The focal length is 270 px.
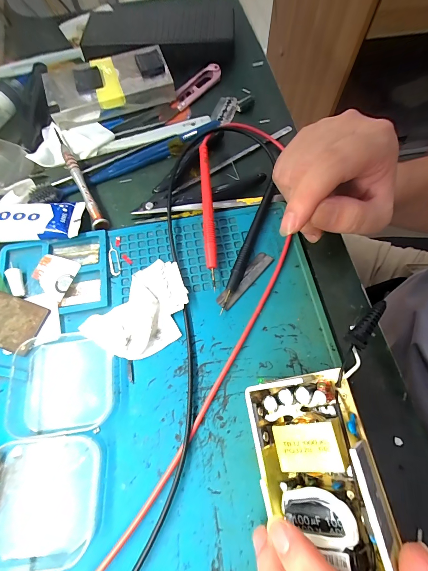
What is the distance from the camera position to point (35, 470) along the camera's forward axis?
0.172 meters

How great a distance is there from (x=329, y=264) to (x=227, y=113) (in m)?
0.195

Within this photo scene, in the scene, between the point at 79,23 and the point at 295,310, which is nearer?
the point at 295,310

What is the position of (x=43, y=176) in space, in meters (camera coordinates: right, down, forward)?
(-0.163, -0.104, 0.263)

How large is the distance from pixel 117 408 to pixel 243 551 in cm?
11.2

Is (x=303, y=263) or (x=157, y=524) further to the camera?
(x=303, y=263)

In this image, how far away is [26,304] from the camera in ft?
0.687

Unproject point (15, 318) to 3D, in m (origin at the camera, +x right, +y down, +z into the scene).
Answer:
(-0.149, 0.025, 0.205)

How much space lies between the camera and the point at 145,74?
27.8cm

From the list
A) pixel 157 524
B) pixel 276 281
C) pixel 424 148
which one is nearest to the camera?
pixel 157 524

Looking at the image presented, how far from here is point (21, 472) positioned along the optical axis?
0.171m

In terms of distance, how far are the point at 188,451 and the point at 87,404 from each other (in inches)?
2.98

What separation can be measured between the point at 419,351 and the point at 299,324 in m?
0.178

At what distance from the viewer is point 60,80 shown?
0.897 feet

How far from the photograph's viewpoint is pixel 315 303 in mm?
209

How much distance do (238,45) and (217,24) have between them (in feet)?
0.118

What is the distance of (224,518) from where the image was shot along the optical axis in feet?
0.536

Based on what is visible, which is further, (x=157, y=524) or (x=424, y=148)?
(x=424, y=148)

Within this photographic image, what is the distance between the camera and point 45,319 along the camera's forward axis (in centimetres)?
20.7

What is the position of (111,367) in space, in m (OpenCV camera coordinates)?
(-0.073, 0.059, 0.197)

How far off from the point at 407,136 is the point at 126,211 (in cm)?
123.9

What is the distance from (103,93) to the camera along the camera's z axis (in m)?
0.273

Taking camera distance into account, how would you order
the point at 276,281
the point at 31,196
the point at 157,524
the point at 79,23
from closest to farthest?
the point at 157,524, the point at 276,281, the point at 31,196, the point at 79,23
